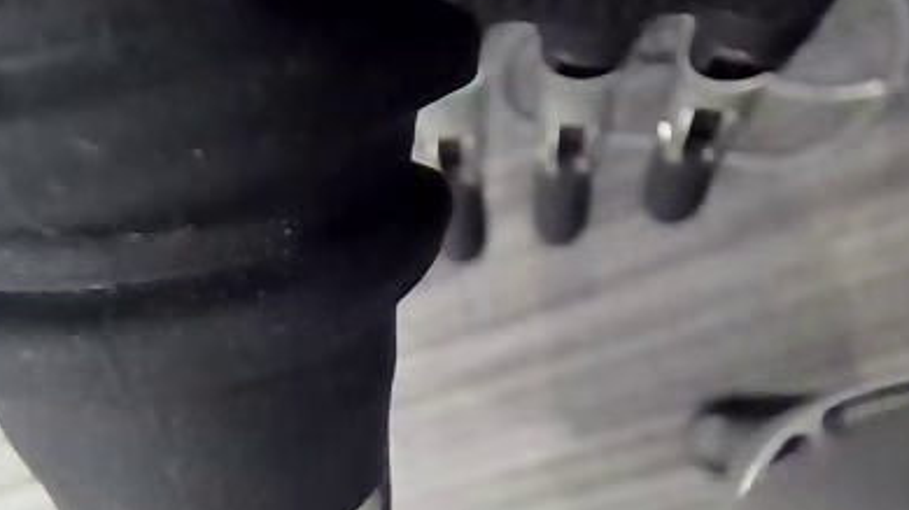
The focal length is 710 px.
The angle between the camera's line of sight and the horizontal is 64°.
